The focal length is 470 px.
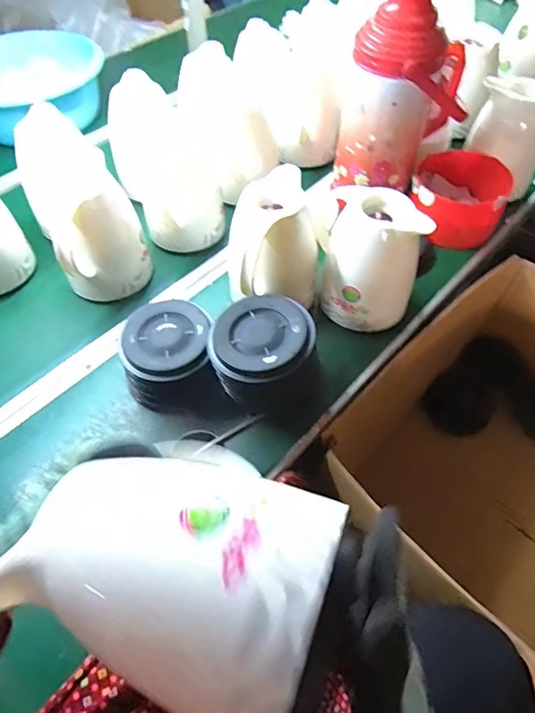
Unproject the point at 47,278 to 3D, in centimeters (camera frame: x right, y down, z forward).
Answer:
(-40.6, -14.5, 87.3)

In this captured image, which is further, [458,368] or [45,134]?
[458,368]

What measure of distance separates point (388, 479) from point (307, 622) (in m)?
0.963

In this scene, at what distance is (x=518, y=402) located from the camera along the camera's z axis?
1.101m

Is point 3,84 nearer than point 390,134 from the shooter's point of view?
No

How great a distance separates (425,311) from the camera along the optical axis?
84.7 centimetres

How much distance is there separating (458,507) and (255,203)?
834 millimetres

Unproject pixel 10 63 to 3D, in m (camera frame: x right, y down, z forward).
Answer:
(-0.587, -0.668, 1.079)

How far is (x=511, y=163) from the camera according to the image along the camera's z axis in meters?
0.956

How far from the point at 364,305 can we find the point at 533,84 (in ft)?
2.096

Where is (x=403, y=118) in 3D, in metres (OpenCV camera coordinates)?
(0.240, -0.420, 0.833)

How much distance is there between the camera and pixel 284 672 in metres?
0.231

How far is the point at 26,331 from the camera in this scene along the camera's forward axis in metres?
0.910

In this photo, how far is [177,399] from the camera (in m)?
0.760

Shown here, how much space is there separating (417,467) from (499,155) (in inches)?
28.01

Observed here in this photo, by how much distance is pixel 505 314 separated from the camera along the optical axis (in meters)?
1.083

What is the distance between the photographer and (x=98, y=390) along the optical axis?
2.447ft

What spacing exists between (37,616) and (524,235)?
58.33 inches

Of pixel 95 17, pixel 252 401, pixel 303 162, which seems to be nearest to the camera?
pixel 252 401

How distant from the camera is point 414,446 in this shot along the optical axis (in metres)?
1.160

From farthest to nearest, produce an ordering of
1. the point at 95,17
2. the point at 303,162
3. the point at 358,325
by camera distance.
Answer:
the point at 95,17 > the point at 303,162 > the point at 358,325

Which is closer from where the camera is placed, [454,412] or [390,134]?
[390,134]

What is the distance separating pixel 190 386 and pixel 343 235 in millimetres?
337
